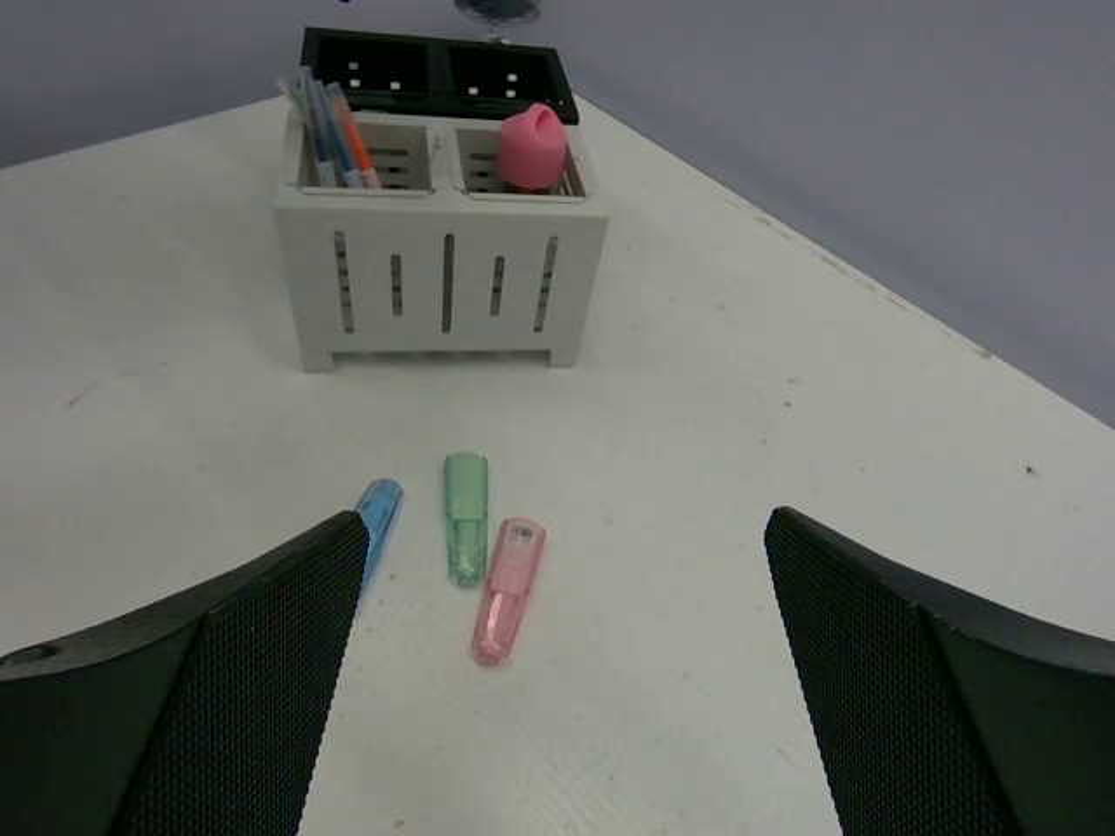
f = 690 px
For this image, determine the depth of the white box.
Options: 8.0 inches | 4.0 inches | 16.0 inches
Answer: 16.0 inches
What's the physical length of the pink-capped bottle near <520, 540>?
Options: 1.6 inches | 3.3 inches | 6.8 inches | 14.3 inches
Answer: 3.3 inches
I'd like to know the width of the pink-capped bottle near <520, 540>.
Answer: 0.9 inches.
